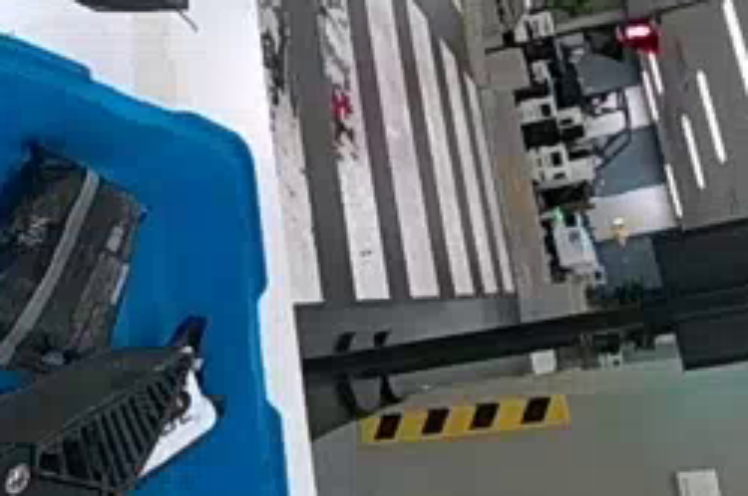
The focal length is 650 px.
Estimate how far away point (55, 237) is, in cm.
35.1
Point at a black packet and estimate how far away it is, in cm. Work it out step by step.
Pixel: (52, 261)
Edges: (21, 368), (76, 166)
Size in the image = sqrt((76 - 21)^2 + (368 - 166)^2) = 209 px
Actual size: about 11.2 cm
Depth = focal length * actual size / size in the image = 650 * 11.2 / 209 = 34.8 cm
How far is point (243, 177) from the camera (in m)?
0.491
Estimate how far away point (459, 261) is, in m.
4.598
